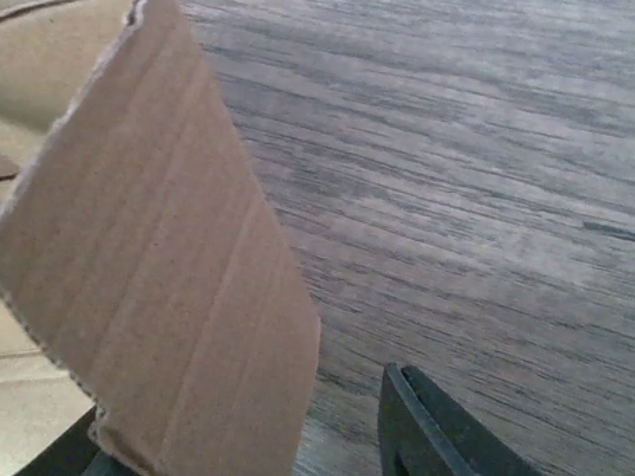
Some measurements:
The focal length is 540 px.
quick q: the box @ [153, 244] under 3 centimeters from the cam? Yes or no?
no
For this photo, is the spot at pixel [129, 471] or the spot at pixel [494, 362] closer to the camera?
In the comparison between the spot at pixel [129, 471] and the spot at pixel [494, 362], the closer to the camera is the spot at pixel [129, 471].
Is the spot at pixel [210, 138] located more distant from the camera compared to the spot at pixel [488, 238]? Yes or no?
no
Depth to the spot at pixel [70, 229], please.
The camera sees the spot at pixel [70, 229] at a depth of 5.5 centimeters.
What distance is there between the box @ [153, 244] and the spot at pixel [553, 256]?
The real-world distance between the box @ [153, 244] and the spot at pixel [553, 256] is approximately 9.6 centimeters.
